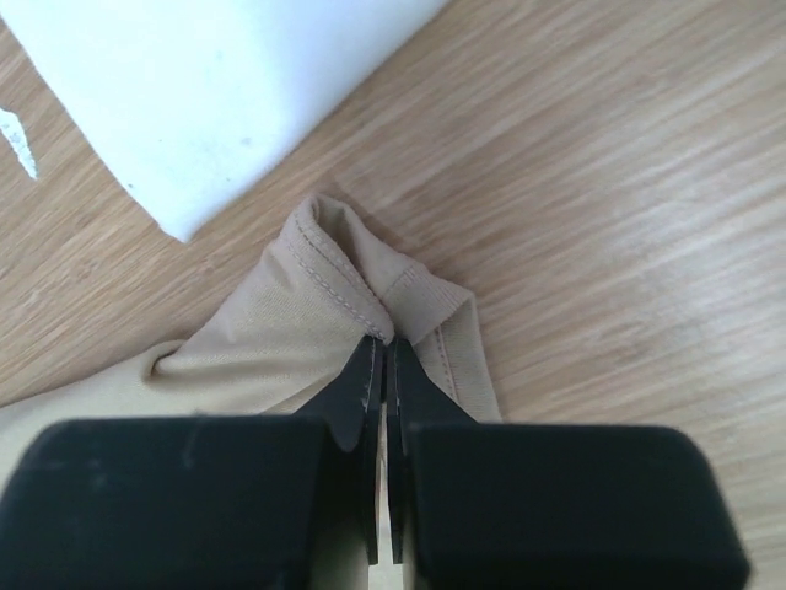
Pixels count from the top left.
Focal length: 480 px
Operator: need to line the fingers up with the tan cloth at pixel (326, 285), which way, left or right?
Robot: left
